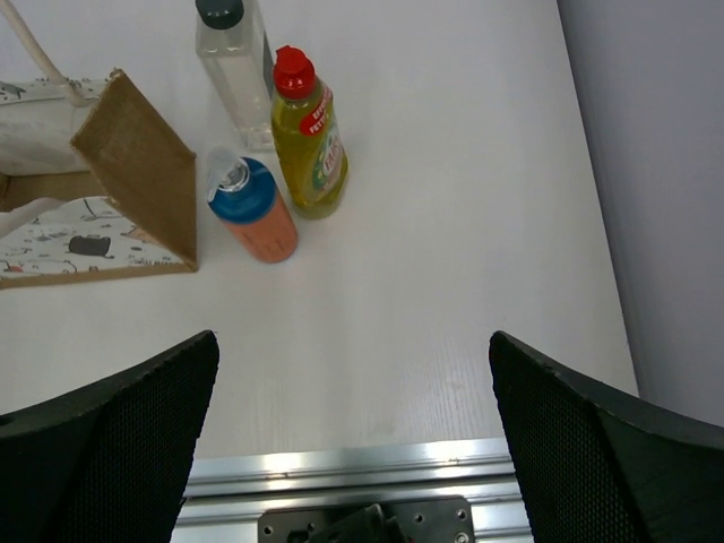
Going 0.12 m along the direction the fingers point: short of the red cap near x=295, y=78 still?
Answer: yes
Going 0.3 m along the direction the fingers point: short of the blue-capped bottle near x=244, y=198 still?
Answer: no
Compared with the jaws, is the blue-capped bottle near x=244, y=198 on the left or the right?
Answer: left
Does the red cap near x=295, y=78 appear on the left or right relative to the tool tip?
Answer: left
